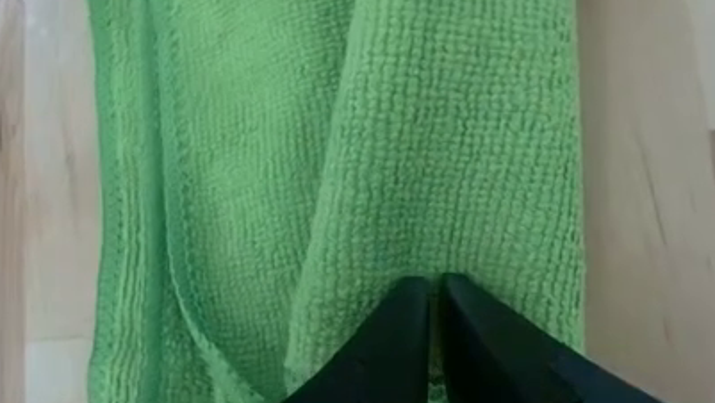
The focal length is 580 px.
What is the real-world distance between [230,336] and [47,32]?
0.382 ft

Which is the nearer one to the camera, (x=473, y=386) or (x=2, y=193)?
(x=473, y=386)

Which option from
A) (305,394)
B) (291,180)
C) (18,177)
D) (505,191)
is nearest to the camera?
(305,394)

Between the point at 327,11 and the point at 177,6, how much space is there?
45 mm

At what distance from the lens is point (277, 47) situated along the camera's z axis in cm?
13.8

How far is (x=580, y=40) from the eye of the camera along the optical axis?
0.12 metres

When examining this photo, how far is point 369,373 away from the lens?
0.219ft

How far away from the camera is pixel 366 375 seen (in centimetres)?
6.6

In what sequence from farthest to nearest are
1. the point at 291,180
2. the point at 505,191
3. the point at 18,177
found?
the point at 18,177 → the point at 291,180 → the point at 505,191

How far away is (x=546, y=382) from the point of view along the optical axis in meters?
0.06

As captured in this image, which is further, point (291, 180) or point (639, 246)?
point (291, 180)

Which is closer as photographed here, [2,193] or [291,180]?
[291,180]

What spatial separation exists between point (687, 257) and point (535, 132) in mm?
38

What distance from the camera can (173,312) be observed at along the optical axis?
0.473ft

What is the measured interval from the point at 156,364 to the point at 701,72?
0.453 feet

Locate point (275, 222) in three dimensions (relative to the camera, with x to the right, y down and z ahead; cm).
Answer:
(-1.9, 0.5, 13.2)

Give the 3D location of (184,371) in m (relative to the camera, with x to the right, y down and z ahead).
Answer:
(-0.042, 0.042, 0.142)

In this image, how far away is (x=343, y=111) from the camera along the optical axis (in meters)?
0.12

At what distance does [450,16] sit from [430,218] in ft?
0.13

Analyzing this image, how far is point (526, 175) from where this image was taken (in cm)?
11.1

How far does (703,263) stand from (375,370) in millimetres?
75

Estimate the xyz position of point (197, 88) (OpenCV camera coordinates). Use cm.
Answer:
(-4.1, -2.9, 14.8)

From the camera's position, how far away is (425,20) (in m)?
0.11
